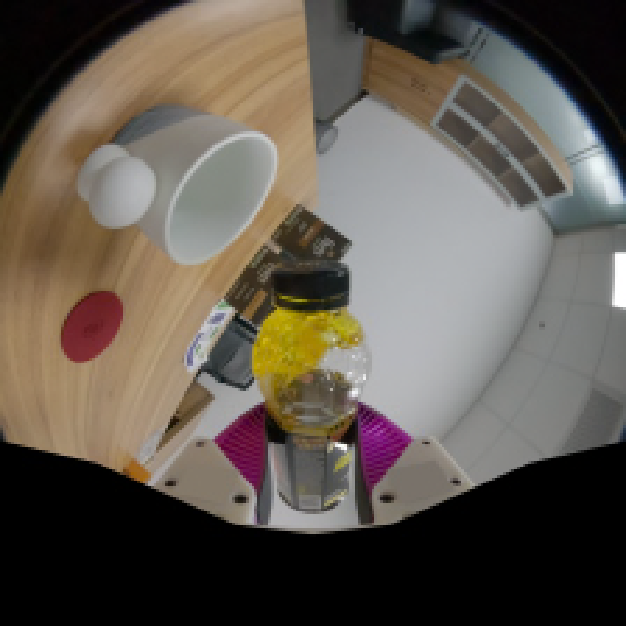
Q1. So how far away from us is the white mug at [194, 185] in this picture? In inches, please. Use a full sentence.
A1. From where the picture was taken, the white mug at [194, 185] is about 5.7 inches away.

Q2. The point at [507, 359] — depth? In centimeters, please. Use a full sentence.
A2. From where the picture was taken, the point at [507, 359] is about 174.3 centimeters away.

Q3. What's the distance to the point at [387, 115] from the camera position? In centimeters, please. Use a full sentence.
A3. The point at [387, 115] sits 157.7 centimeters from the camera.

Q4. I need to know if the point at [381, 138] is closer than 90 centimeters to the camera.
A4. nope

